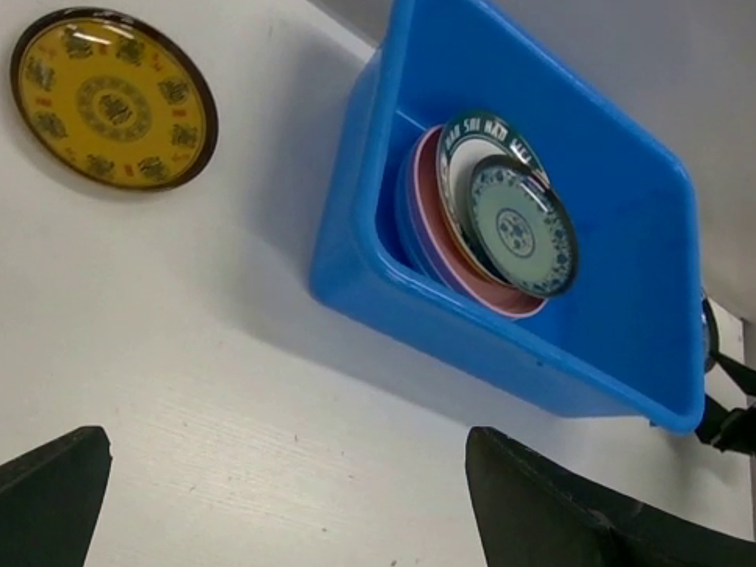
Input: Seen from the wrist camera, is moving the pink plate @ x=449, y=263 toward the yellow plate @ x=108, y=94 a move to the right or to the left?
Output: left
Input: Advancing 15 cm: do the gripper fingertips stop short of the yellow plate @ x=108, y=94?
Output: yes
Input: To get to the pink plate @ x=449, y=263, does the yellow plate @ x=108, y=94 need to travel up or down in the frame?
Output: down
